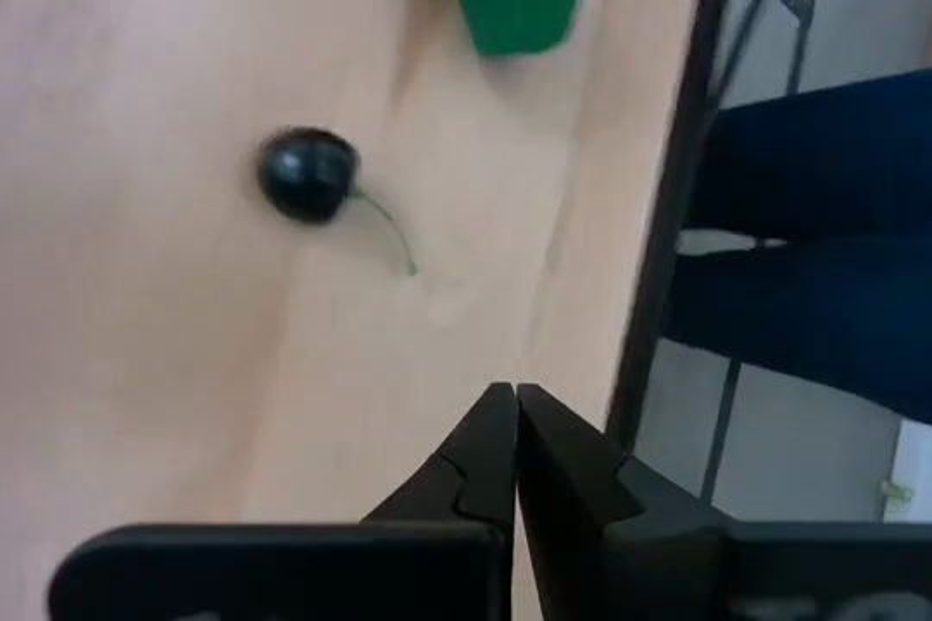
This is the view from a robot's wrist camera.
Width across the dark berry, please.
The dark berry is roughly 23 millimetres across.
